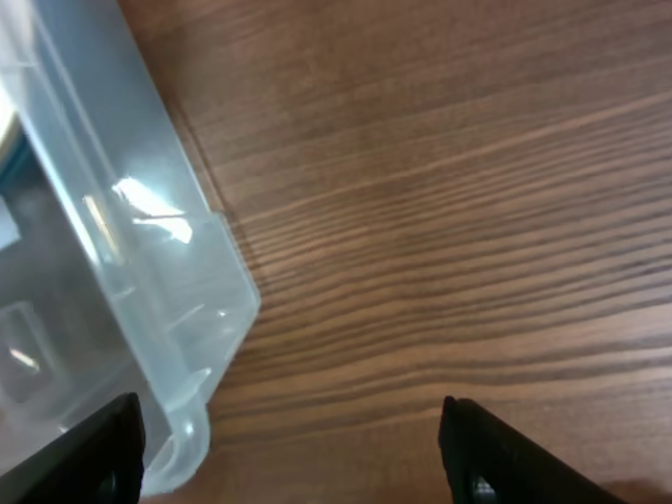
1. lateral offset of the container @ <66, 296> from the gripper fingers?
0.169 m to the left.
2. Along the line the hand is pointing, how far ahead of the fingertips does the container @ <66, 296> lie?
0.203 m.
